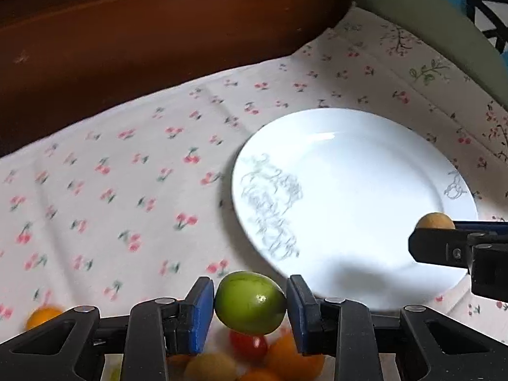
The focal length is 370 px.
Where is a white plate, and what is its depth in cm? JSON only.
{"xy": [333, 190], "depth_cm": 29.6}
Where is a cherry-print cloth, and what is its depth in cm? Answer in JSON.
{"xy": [110, 214], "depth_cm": 26.7}
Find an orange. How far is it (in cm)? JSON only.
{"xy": [283, 359], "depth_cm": 18.6}
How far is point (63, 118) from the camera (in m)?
0.37
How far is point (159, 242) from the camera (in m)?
0.26
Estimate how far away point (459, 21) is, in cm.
28.9
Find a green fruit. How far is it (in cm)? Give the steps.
Pixel: (248, 302)
Edge pixels: (242, 332), (258, 274)
Apparent span = sqrt((258 - 242)^2 + (332 - 274)^2) = 60 px
Real span ≈ 2.5 cm
Distance from the camera = focal length * real span / apparent span = 370 * 2.5 / 60 = 15.4 cm
